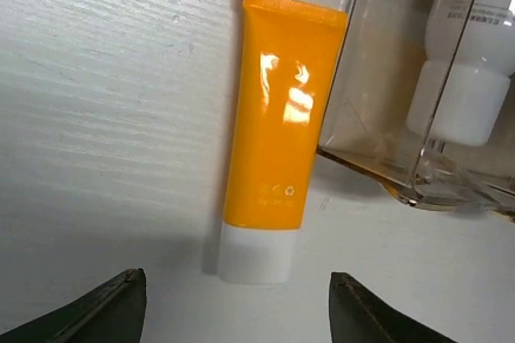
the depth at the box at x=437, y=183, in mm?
around 176 mm

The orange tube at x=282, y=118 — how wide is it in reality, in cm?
around 4 cm

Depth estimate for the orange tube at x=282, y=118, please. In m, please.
around 0.18 m

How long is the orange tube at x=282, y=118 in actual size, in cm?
around 11 cm

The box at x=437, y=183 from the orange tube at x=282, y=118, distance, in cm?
around 6 cm

